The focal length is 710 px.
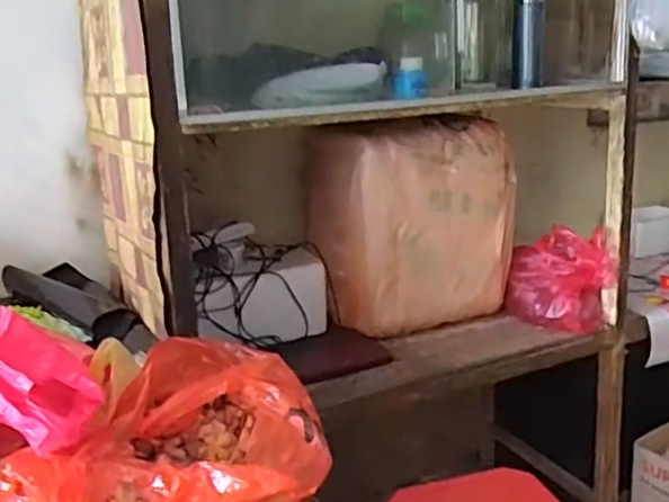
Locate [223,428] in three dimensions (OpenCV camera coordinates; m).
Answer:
(-0.117, 0.186, 0.748)

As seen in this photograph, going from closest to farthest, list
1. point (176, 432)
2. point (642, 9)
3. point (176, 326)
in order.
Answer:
point (176, 432) < point (176, 326) < point (642, 9)

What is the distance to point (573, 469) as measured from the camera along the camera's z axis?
216.7 cm

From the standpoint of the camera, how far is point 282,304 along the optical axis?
5.089 feet

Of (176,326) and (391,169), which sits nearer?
(176,326)

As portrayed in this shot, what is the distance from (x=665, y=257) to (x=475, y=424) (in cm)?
76.2

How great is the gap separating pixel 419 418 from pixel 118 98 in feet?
4.464

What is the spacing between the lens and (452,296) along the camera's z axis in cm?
163.3

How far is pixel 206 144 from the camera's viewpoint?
5.378 ft

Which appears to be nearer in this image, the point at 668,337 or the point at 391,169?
the point at 391,169

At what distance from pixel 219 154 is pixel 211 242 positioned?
30.3 cm

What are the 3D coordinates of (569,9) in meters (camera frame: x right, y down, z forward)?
(0.587, -0.604, 1.781)

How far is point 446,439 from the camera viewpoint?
7.159 feet

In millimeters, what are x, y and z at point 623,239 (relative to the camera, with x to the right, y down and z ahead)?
(651, -27, 1604)

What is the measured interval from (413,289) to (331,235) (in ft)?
0.719

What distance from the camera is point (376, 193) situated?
148.4 cm

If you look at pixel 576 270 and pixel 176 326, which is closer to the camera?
pixel 176 326

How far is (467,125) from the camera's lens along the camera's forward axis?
5.143ft

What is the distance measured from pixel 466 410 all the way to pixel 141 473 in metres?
1.701

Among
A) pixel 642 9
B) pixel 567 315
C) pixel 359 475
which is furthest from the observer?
pixel 359 475

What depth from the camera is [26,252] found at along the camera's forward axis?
1.546 m

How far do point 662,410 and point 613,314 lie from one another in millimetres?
587

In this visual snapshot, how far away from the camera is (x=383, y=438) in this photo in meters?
2.120
